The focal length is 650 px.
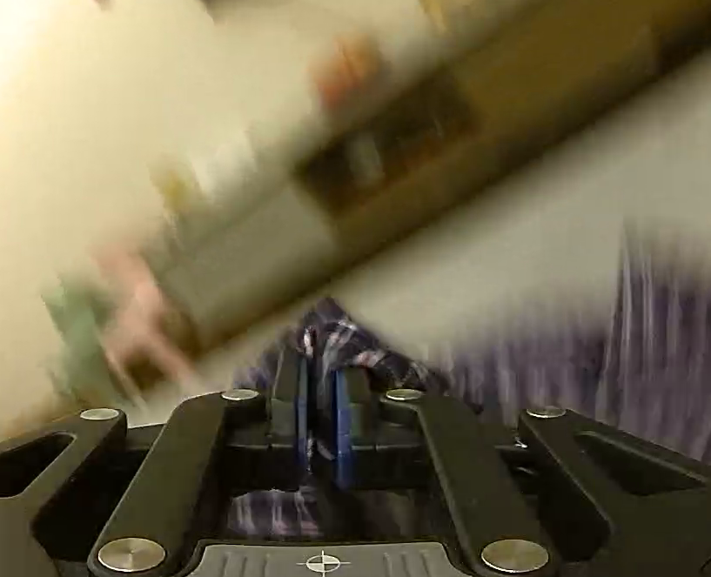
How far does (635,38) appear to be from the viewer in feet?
4.061

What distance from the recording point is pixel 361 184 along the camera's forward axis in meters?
1.659

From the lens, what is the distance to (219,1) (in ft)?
5.413

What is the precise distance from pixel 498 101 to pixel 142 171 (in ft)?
3.851

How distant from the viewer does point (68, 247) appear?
2.228 m

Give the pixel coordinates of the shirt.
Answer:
(707, 358)

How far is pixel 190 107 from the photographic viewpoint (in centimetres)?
185.0

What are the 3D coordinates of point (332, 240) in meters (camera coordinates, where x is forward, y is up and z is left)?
(1.659, 0.121, 0.059)

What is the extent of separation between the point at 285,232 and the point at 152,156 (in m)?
0.602

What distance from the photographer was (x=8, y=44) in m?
1.811

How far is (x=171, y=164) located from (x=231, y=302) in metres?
0.500

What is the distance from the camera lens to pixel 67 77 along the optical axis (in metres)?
1.847

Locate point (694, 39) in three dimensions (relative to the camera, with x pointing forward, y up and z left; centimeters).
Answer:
(121.2, 52.3, -73.8)

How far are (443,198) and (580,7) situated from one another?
0.552 m

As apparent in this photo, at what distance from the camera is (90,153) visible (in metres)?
1.993
